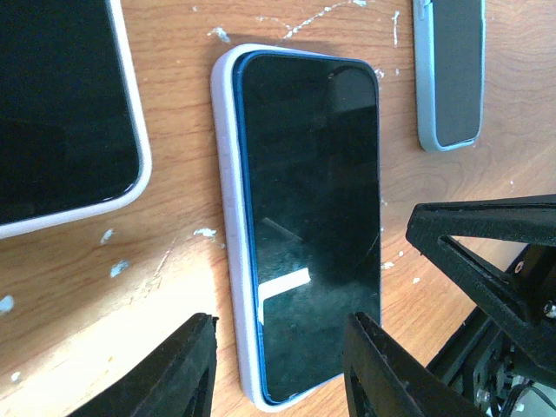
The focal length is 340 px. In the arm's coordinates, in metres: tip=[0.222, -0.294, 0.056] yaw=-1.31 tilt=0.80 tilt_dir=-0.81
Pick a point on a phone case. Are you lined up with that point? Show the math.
Phone case: pixel (448, 43)
Spot straight below the gripper: (198, 293)
Gap right in the picture: about 0.172 m
Gap up in the picture: about 0.131 m
Picture right, in the arm's axes = (cos(yaw), sin(yaw)) = (cos(-1.31), sin(-1.31)) = (0.258, -0.966)
Picture up, in the arm's axes = (-sin(yaw), cos(yaw)) = (0.966, 0.258)
Move = gap right * picture right + gap up * picture up = 0.172 * (0.258, -0.966) + 0.131 * (0.966, 0.258) = (0.171, -0.132) m
New position = tip + move = (0.222, -0.294) + (0.171, -0.132) = (0.393, -0.426) m
Length of the move = sqrt(0.171^2 + (-0.132)^2) = 0.216 m
Lined up (within 0.02 m)? 0.216 >= 0.02, so no
